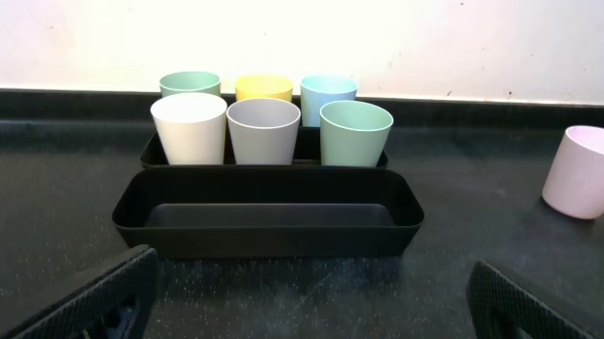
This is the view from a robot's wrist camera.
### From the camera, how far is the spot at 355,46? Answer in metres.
The depth is 0.454 metres.

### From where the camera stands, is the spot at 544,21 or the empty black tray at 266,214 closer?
The empty black tray at 266,214, I think.

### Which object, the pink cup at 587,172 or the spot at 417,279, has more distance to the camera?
The farther one is the pink cup at 587,172.

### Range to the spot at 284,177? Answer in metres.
The spot at 284,177 sits about 0.326 metres away.

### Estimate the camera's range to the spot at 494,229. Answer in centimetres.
I'd estimate 33.6 centimetres.

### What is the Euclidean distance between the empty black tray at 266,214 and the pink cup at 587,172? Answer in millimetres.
Best guess: 325 millimetres.

